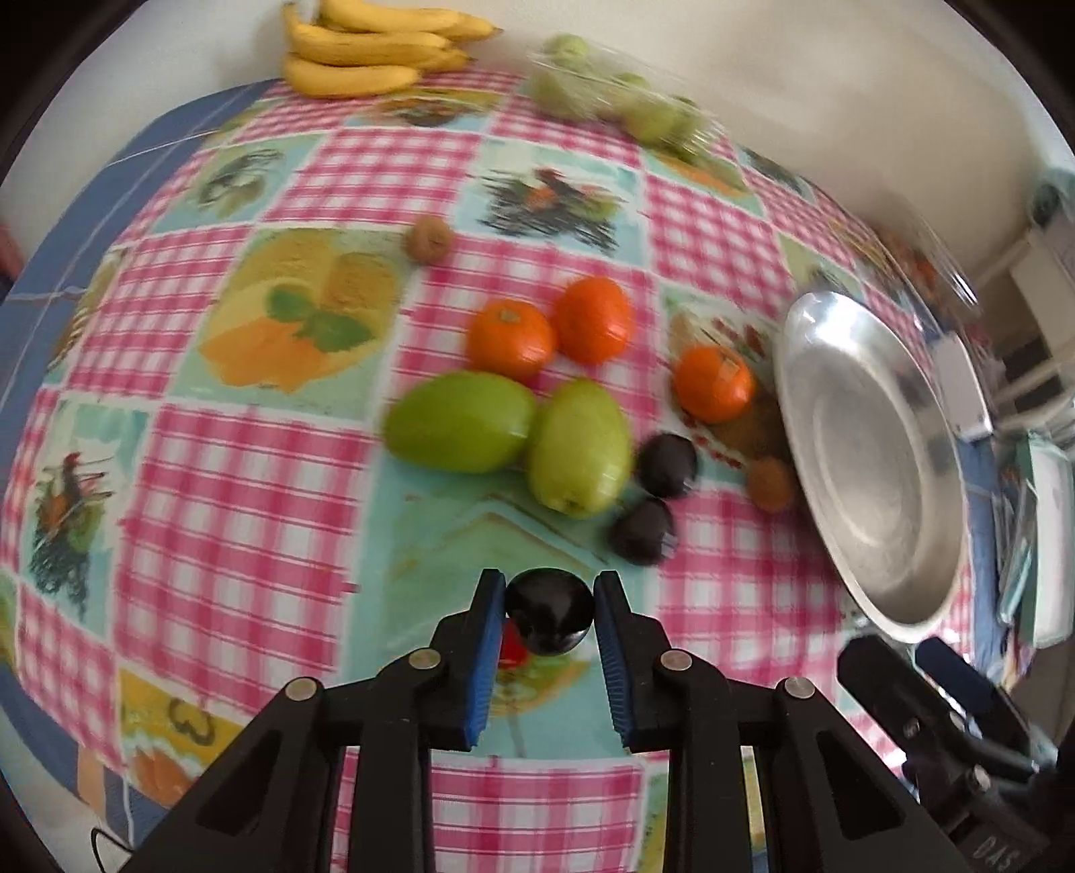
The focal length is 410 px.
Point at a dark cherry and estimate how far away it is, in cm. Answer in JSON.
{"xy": [550, 604], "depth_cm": 10.9}
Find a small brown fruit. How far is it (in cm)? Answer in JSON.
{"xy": [431, 240], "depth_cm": 16.6}
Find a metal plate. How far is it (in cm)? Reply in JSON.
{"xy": [864, 420], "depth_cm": 22.5}
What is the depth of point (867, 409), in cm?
22.9
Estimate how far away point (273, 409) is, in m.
0.147
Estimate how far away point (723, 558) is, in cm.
17.1
